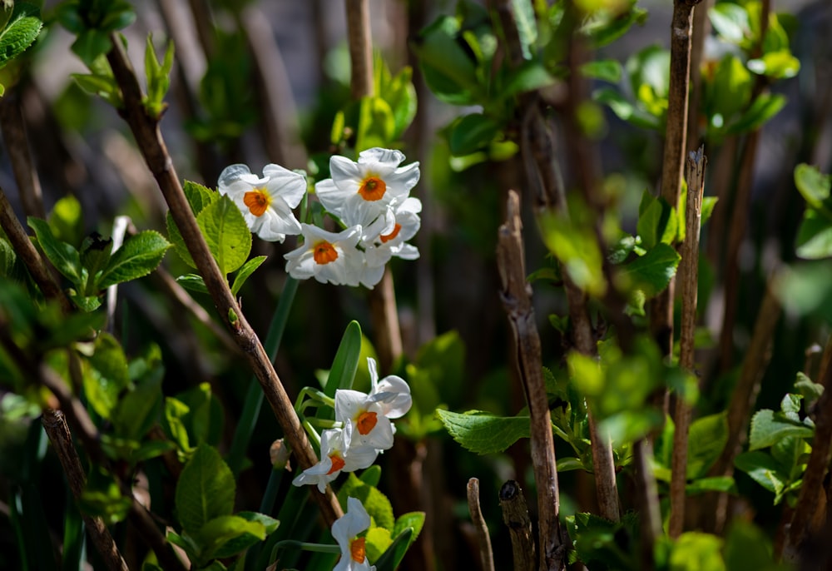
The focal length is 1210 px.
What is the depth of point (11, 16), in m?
0.47
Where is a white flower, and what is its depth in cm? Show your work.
Pixel: (366, 185)
Edges: (321, 202), (418, 165)
Apparent size = √((418 − 321)² + (202 − 165)²) = 104 px
Real size ≈ 4.1 cm
Depth = focal length × real size / apparent size = 1210 × 4.1 / 104 = 47.7 cm
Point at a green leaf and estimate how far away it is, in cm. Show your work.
Pixel: (484, 429)
Edges: (442, 423), (527, 434)
Apparent size = √((527 − 442)² + (434 − 423)²) = 86 px
Real size ≈ 3.3 cm
Depth = focal length × real size / apparent size = 1210 × 3.3 / 86 = 46.4 cm
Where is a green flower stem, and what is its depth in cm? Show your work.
Pixel: (255, 386)
Edges: (231, 471), (293, 278)
Apparent size = √((293 − 231)² + (471 − 278)²) = 203 px
Real size ≈ 8.9 cm
Depth = focal length × real size / apparent size = 1210 × 8.9 / 203 = 53.0 cm
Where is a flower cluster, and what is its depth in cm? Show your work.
Pixel: (347, 203)
Edges: (220, 193), (420, 223)
Apparent size = √((420 − 220)² + (223 − 193)²) = 202 px
Real size ≈ 8.0 cm
Depth = focal length × real size / apparent size = 1210 × 8.0 / 202 = 47.9 cm
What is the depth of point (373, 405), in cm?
47.8
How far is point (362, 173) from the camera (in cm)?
47.7
